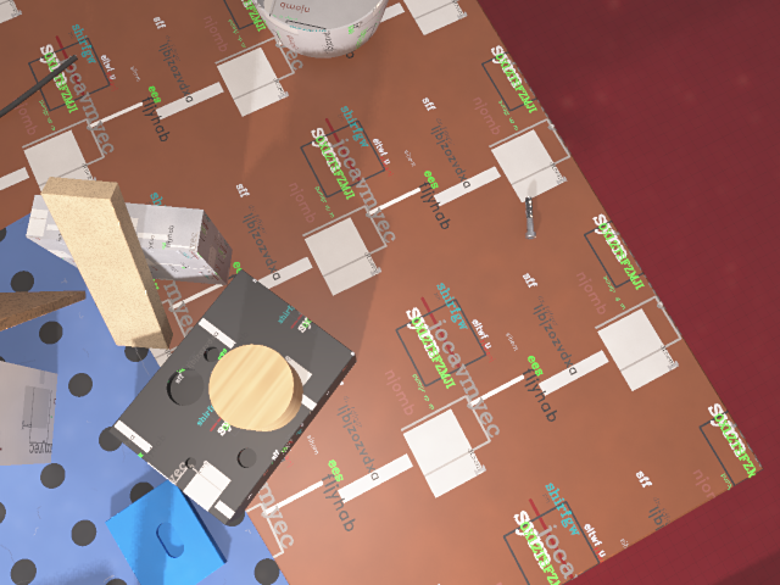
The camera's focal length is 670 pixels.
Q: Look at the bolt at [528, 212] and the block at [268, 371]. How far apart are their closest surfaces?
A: 17.4 cm
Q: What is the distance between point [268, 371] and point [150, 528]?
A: 17.4 cm
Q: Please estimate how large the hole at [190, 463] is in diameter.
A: 0.8 cm
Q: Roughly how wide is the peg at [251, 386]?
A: 5.3 cm
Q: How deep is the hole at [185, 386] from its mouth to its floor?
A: 1.0 cm
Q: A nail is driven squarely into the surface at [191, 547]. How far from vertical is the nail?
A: 0 deg
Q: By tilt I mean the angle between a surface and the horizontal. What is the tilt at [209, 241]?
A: 90 deg
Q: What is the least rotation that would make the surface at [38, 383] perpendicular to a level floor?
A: 0 deg
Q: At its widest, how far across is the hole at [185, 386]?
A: 2.7 cm
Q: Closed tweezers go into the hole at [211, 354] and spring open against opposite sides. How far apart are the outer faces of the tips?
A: 1.1 cm
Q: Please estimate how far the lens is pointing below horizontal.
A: 77 deg
